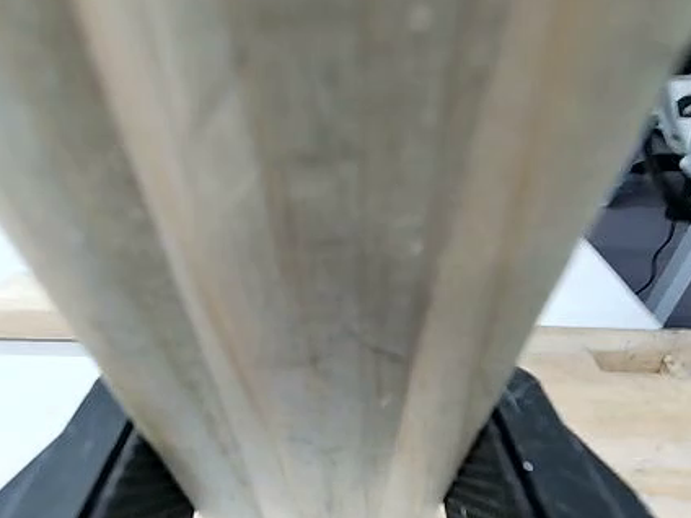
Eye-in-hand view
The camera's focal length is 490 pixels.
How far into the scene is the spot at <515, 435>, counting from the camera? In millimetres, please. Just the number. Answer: 59
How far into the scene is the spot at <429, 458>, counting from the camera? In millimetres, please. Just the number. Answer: 64
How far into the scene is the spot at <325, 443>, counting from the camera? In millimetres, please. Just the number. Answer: 60
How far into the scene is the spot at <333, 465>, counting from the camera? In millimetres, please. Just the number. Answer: 63
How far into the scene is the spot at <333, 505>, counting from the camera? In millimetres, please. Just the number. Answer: 69
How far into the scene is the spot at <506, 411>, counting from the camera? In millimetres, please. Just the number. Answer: 63
